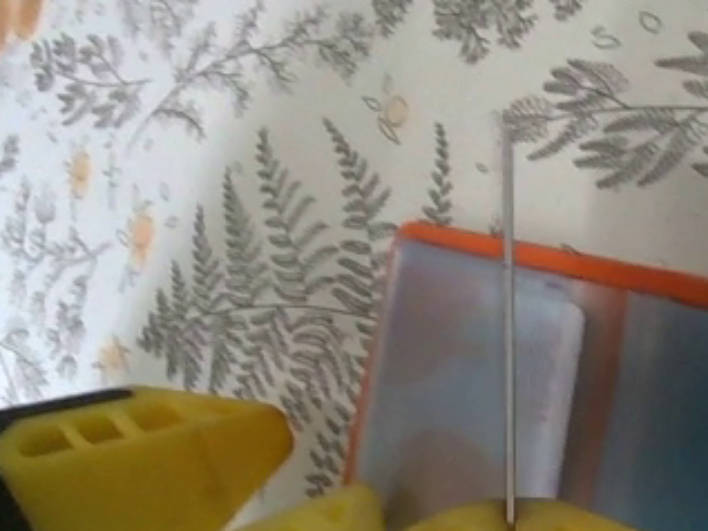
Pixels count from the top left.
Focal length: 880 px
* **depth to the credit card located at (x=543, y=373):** 0.162 m
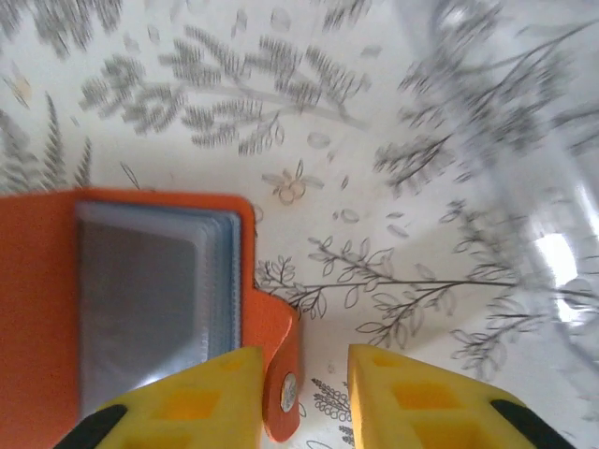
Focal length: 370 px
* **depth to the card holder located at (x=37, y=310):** 0.123 m
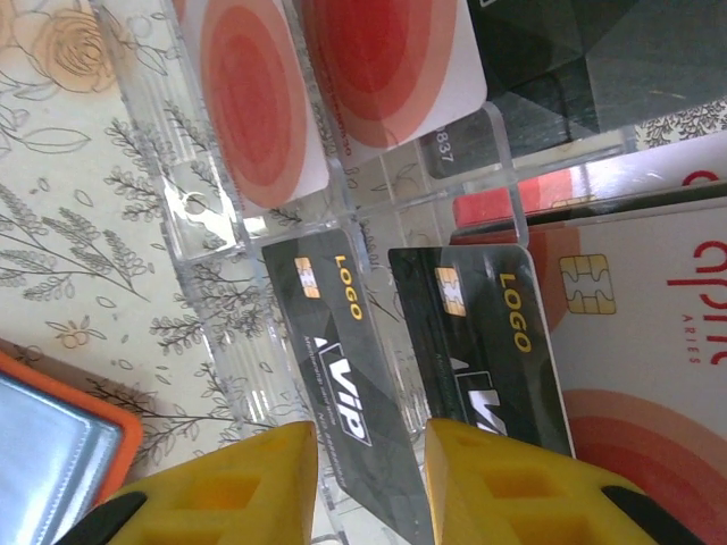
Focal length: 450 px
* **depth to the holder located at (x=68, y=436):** 0.145 m
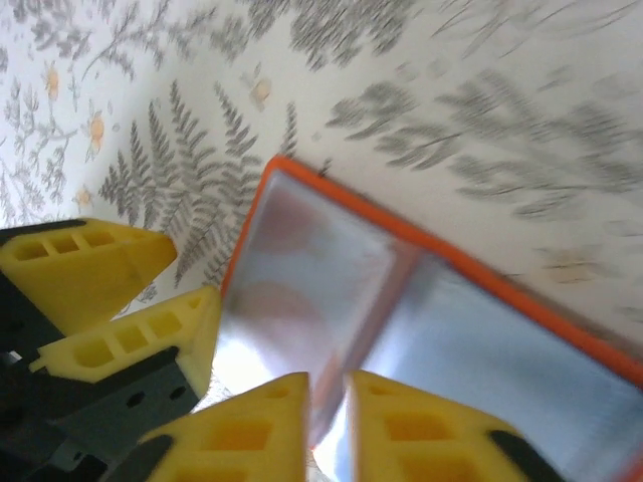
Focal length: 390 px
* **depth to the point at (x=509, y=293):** 0.119 m
